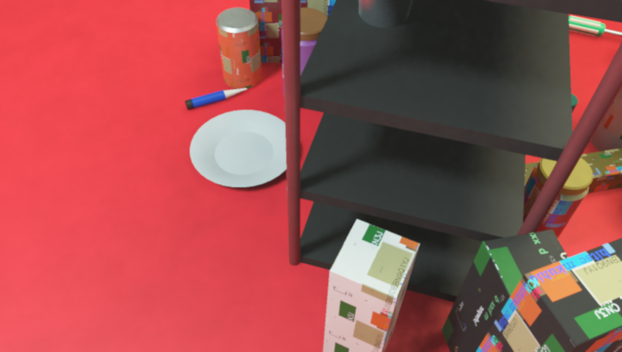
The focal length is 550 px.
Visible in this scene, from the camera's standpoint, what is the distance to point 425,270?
0.692m

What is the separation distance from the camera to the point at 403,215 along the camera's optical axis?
580 mm

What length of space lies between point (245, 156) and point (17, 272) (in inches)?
13.41

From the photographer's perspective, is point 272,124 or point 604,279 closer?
point 604,279

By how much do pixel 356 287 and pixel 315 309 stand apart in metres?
0.194

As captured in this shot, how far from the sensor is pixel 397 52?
1.757ft

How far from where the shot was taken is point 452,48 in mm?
542

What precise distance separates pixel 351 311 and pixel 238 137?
0.405 meters

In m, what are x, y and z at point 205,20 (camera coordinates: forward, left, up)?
(1.060, 0.206, 0.301)

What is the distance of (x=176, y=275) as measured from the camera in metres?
0.699

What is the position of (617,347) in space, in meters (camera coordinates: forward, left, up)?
(0.406, -0.228, -0.128)

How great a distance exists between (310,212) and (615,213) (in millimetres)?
433

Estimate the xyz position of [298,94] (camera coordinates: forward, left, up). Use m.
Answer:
(0.490, 0.011, 0.073)

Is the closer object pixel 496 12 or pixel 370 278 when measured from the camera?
pixel 370 278

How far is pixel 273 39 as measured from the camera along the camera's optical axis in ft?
3.085

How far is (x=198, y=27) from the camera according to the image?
1.045 meters

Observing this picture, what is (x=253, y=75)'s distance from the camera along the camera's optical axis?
914mm

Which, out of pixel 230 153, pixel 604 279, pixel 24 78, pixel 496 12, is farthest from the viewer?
pixel 24 78

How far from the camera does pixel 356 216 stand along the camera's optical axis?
74.4 cm

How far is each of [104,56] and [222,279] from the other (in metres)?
0.520

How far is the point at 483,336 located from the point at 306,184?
23.9 cm

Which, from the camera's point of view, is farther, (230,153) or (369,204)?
(230,153)

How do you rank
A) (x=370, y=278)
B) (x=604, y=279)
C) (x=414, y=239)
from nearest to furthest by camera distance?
(x=604, y=279), (x=370, y=278), (x=414, y=239)
